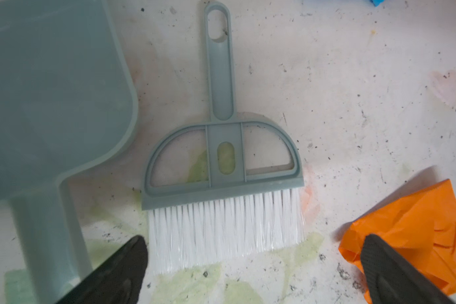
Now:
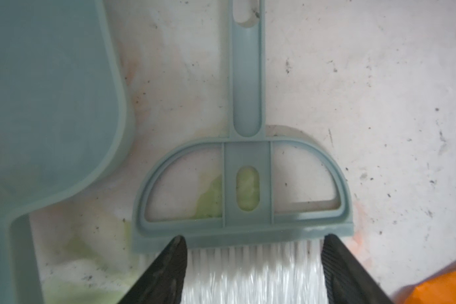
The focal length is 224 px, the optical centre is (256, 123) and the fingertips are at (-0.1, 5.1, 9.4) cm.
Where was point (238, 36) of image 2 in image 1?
[213, 49]
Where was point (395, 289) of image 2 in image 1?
[339, 226]
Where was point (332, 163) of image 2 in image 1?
[287, 137]
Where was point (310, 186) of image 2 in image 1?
[272, 154]
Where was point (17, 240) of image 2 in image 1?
[64, 196]
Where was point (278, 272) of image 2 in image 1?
[252, 216]
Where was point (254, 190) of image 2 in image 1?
[231, 159]
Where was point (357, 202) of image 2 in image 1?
[307, 164]
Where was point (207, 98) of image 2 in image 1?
[192, 94]
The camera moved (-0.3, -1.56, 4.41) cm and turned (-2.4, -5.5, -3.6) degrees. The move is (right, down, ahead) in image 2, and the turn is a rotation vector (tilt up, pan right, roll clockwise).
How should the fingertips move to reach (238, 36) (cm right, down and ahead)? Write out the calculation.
Same point in image 1: (213, 49)
Lens distortion: small
Corrected for the turn = (213, 49) rotated by (2.4, 5.5, 3.6) degrees = (239, 38)
Disparity in y = 38 - 36 = 2 px, too small to triangulate
Estimated depth ≈ 11.8 cm
Right of the camera ≈ -1.0 cm
Down from the camera ≈ -4.3 cm
From the fingertips = (right, down, depth) - fingertips = (-1.0, -4.3, 11.8) - (-0.1, 5.1, 9.4) = (-0.9, -9.4, 2.4) cm
Between the fingers? no
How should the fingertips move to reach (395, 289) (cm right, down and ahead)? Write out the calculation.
Same point in image 1: (339, 226)
Lens distortion: small
Corrected for the turn = (339, 226) rotated by (2.4, 5.5, 3.6) degrees = (356, 224)
Disparity in y = 224 - 289 = -65 px
Pixels from centre = 224 - 123 = 101 px
Depth = (focal length · move down - pixels from centre · move ahead) / disparity = (224 · (-1.56) - 101 · 4.41) / (-65) = (-349.44 - 445.41) / (-65) = -794.85 / (-65) = 12.2 cm
Right of the camera ≈ 7.6 cm
Down from the camera ≈ 8.5 cm
From the fingertips = (right, down, depth) - fingertips = (7.6, 8.5, 12.2) - (-0.1, 5.1, 9.4) = (7.7, 3.4, 2.8) cm
Between the fingers? no
